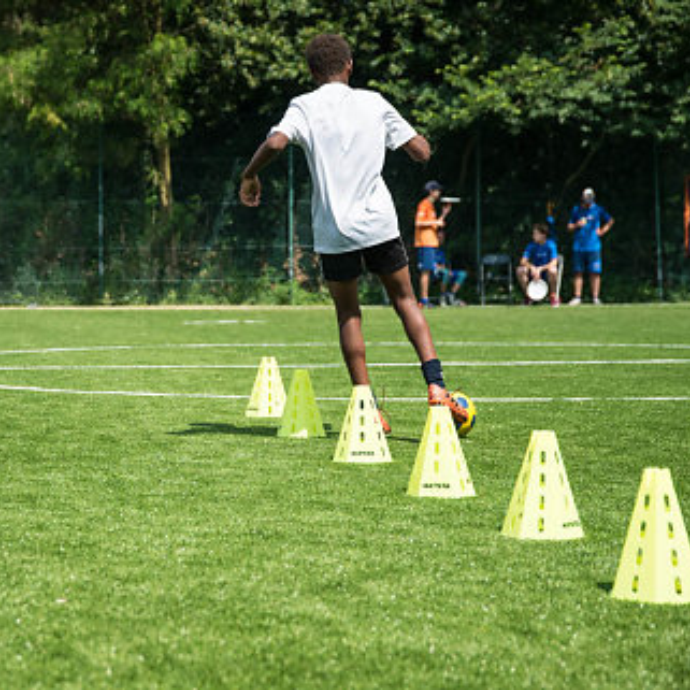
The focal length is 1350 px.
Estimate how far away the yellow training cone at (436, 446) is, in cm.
539.8
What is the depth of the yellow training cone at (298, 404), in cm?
732.0
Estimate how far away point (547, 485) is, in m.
4.598
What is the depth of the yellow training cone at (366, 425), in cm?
635.9
